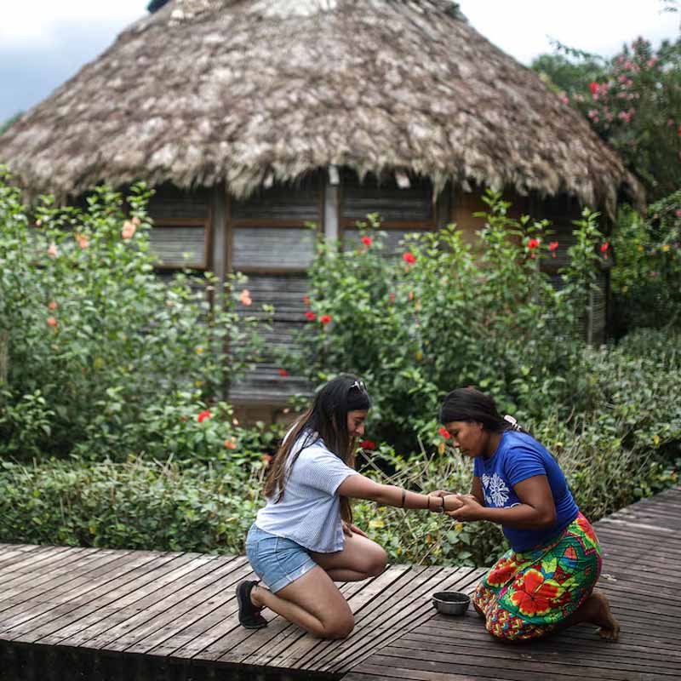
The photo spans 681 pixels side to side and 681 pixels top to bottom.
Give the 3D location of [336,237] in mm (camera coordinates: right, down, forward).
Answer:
(-37, -984, 8992)

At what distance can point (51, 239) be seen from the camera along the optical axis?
6516 mm

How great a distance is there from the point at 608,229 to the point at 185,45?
215 inches

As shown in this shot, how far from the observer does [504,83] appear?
1023 cm

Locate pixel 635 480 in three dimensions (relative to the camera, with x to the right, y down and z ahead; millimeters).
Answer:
(1901, 902, 6039)

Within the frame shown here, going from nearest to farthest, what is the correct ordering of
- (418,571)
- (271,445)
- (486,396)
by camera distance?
(486,396), (418,571), (271,445)

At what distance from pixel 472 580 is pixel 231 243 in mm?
5607

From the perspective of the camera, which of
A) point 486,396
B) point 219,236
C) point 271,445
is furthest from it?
point 219,236

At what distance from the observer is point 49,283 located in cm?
616

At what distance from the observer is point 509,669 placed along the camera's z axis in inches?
128

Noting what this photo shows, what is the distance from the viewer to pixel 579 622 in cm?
357

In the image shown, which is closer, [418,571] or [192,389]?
[418,571]

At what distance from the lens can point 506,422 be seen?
3516mm

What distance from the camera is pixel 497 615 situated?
3.47 metres

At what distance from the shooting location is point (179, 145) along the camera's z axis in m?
8.76

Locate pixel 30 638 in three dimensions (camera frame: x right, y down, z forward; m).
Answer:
(-1.18, 1.13, 3.56)

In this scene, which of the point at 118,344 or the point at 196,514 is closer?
the point at 196,514

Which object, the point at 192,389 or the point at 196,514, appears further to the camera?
the point at 192,389

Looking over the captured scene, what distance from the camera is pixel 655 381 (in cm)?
718

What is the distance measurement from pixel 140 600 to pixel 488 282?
151 inches

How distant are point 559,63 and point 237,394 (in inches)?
550

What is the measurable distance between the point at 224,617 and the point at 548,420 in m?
2.91

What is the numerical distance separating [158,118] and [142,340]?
344cm
